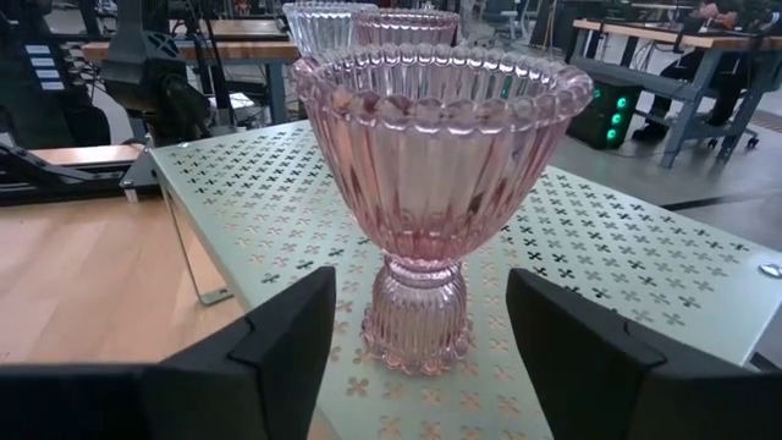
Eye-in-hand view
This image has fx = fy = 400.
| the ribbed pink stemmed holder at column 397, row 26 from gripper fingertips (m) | 0.18 |
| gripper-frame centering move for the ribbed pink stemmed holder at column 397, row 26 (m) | 0.01 to the left / 0.08 up |
